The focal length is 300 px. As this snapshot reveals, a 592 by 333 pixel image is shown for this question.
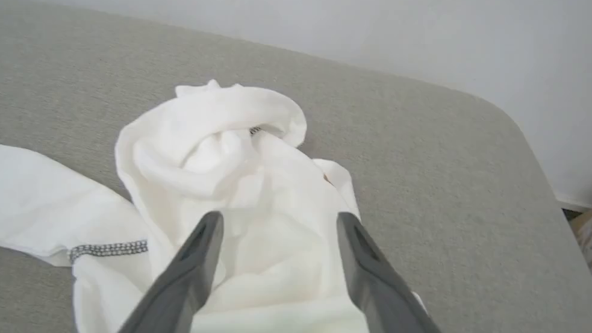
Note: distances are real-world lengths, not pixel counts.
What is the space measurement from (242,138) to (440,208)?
0.651 feet

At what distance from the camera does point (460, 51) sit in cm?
53.5

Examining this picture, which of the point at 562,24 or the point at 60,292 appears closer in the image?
the point at 60,292

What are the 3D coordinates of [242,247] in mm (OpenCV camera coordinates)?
(-31, 47, 169)

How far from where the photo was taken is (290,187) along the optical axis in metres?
0.190

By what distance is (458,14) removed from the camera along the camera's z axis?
1.608ft

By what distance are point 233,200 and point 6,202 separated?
0.163 metres

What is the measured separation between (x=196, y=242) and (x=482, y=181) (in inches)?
12.84

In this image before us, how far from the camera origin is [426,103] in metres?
0.401

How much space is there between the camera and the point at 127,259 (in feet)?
0.514

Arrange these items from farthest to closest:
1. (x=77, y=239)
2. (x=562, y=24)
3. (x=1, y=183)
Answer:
1. (x=562, y=24)
2. (x=1, y=183)
3. (x=77, y=239)

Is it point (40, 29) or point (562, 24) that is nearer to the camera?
point (40, 29)

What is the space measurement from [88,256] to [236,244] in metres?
0.079

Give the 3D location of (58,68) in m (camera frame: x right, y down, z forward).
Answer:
(-0.245, -0.101, 0.293)

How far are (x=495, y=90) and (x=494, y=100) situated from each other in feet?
0.085

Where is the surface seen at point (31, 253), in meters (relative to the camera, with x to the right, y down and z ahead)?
(-0.167, 0.054, 0.171)

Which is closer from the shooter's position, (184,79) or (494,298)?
(494,298)

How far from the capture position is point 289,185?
0.191 metres

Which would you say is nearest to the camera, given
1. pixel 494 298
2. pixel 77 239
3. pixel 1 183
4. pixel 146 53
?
pixel 77 239

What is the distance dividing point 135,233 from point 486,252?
27.9cm

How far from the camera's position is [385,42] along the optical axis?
1.770 ft

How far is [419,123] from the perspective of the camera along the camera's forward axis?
0.364 metres

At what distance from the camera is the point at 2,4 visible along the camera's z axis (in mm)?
366
